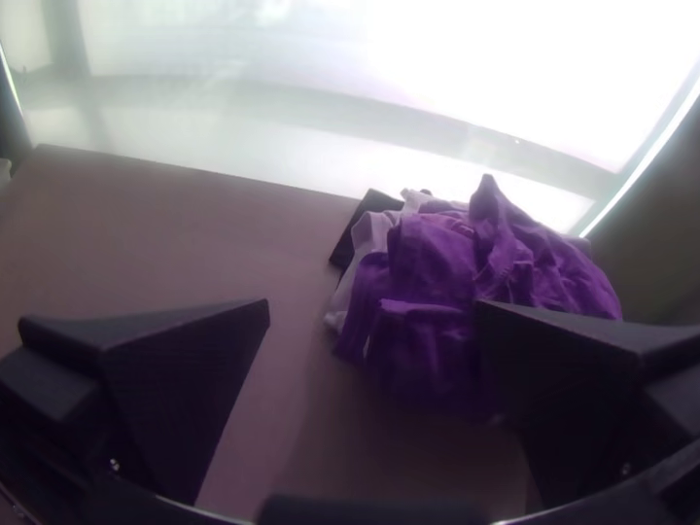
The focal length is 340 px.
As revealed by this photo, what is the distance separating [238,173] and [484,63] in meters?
0.574

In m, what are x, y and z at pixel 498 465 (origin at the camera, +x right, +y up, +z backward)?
(0.200, -0.296, -0.377)

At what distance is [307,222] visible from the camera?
1.819 feet

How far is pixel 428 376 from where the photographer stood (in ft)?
0.908

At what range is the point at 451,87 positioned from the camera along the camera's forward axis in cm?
49.4

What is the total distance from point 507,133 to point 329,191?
383 millimetres

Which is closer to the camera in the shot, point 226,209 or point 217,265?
point 217,265

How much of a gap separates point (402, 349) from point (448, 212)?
194mm

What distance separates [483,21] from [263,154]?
511mm

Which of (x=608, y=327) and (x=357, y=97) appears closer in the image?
(x=608, y=327)

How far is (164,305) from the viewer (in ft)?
1.460

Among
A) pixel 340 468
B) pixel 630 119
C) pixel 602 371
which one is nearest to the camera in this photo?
pixel 602 371

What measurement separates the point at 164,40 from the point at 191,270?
17.68 inches

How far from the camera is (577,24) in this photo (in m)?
0.332

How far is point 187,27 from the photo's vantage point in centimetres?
44.6

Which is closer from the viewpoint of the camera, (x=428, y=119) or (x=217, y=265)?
(x=217, y=265)

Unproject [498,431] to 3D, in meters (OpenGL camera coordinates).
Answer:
(0.206, -0.251, -0.405)

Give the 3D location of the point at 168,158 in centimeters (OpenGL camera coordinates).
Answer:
(-46.4, 24.6, -72.7)

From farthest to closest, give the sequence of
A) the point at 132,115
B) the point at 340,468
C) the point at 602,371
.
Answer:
the point at 132,115
the point at 340,468
the point at 602,371

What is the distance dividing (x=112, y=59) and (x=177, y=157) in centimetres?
30.4

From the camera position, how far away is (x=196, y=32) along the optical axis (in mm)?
455

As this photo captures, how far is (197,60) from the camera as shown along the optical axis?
505 mm

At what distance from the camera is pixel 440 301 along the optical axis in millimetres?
296
